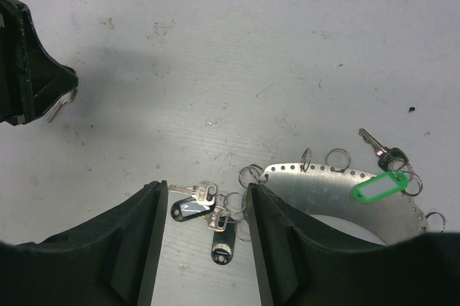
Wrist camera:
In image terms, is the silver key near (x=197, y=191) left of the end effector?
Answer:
yes
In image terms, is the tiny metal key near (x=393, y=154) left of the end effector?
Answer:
no
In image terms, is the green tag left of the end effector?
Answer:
no
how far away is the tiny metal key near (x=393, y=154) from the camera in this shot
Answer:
approx. 10.4 inches
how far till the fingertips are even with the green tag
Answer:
approx. 2.3 inches
